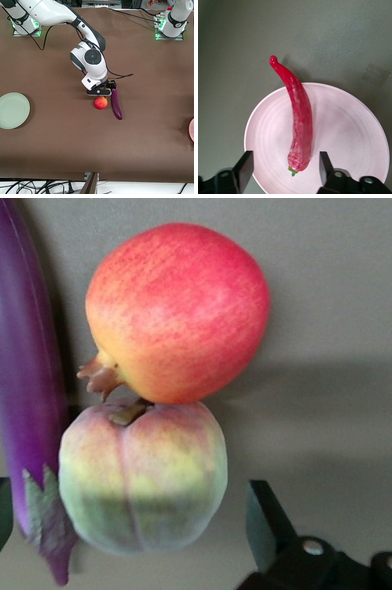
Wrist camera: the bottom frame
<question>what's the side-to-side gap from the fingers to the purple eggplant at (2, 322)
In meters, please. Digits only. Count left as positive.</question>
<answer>0.063</answer>
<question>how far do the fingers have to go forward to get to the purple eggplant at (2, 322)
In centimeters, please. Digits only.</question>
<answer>3.2</answer>
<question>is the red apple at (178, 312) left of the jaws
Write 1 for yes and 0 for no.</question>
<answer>0</answer>
